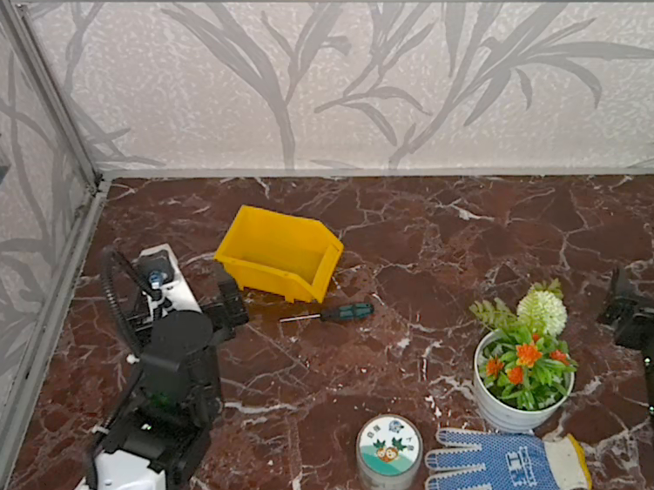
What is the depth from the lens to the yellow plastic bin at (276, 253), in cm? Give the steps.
Opposite edges: (266, 293), (287, 213)
Actual span ≈ 14.1 cm
Span in pixels = √((287 - 266)² + (293 - 213)²) = 83 px
Focal length ≈ 640 px
Distance = focal length · actual span / span in pixels = 640 · 14.1 / 83 = 108.7 cm
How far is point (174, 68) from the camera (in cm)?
109.2
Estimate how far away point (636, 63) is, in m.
1.101
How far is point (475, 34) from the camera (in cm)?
105.3
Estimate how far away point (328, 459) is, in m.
0.888
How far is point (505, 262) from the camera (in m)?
1.108
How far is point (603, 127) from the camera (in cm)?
121.3
